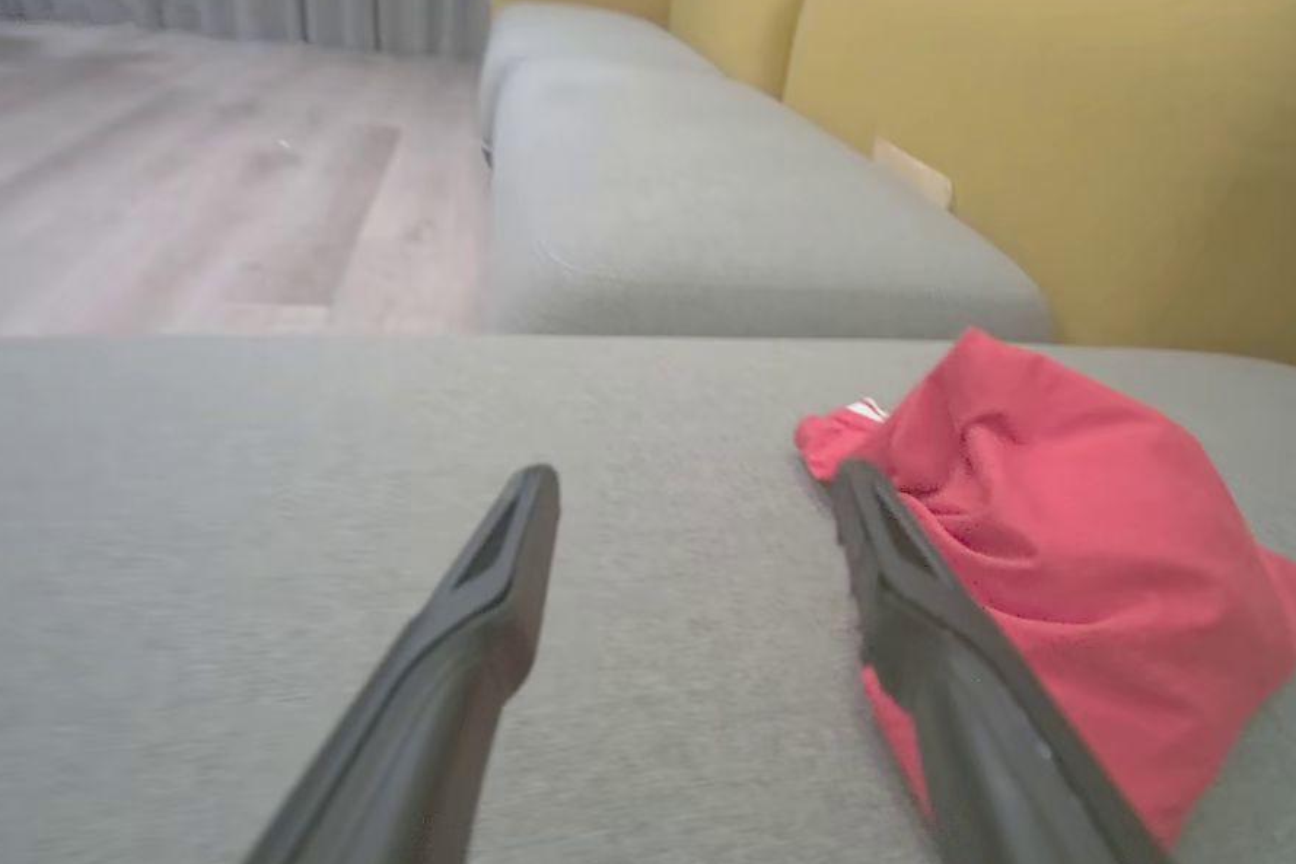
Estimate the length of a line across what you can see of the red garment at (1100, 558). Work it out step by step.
True span: about 13.8 cm
Edges: (927, 375), (1247, 714)
Span in pixels = sqrt((1247 - 927)^2 + (714 - 375)^2) = 466 px
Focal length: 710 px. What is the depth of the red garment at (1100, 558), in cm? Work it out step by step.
Depth = focal length * true span / span in pixels = 710 * 13.8 / 466 = 21.0 cm
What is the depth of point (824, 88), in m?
1.386
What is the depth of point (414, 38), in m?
3.278
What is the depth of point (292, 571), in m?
0.238
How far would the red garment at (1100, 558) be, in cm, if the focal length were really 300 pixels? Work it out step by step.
Depth = focal length * true span / span in pixels = 300 * 13.8 / 466 = 8.9 cm
